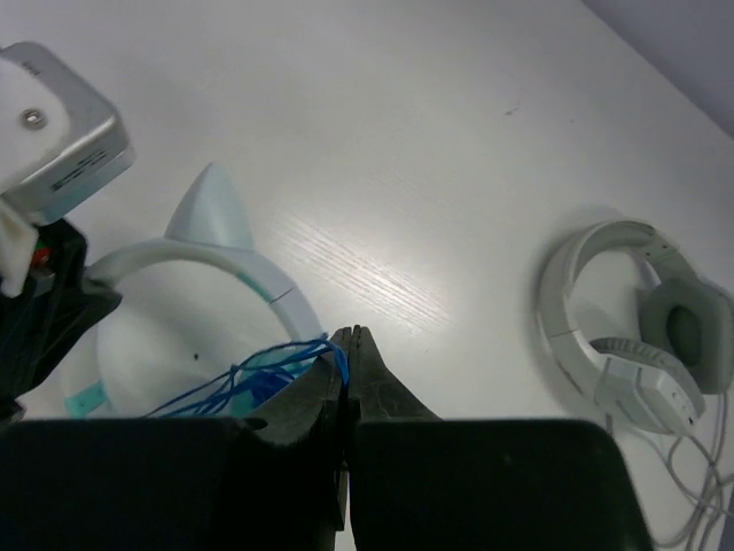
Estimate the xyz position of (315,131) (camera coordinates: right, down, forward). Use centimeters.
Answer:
(-4.7, -13.0, 40.1)

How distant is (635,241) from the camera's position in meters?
0.480

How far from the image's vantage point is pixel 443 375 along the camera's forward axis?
1.362 ft

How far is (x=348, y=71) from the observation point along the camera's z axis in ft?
1.372

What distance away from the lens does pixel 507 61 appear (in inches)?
19.00

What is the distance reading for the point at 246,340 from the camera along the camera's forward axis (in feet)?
1.183

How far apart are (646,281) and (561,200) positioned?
14.2 cm

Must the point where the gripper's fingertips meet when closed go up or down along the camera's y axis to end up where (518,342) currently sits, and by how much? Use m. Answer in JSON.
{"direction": "down", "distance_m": 0.044}

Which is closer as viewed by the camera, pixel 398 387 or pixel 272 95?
pixel 398 387

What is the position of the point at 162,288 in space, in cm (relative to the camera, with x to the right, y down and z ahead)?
(-15.8, 0.7, 34.5)

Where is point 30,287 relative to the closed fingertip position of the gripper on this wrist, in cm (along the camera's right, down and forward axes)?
(-11.5, -1.6, 1.0)

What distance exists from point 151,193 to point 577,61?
0.477 meters

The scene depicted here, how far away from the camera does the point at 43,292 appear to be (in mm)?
166

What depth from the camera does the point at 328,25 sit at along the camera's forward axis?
0.417 meters

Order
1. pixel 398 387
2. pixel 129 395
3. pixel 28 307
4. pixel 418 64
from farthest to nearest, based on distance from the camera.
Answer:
pixel 418 64 → pixel 129 395 → pixel 28 307 → pixel 398 387

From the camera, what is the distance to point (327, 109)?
1.335 feet

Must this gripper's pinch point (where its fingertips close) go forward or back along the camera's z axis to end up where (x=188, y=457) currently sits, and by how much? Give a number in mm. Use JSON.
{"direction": "back", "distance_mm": 117}

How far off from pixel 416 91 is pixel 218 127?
0.193m

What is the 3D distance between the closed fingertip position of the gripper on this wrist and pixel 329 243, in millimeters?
251

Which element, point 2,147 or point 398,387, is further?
point 2,147

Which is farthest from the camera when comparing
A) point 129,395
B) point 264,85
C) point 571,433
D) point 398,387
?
point 264,85

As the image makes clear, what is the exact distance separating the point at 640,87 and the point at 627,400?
384 mm

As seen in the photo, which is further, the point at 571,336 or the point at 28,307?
the point at 571,336

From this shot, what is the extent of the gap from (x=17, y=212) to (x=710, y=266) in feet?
2.199

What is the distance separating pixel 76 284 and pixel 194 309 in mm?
157

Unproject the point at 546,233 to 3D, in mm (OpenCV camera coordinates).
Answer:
(186, -47, 474)

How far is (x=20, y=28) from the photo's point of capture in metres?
0.332
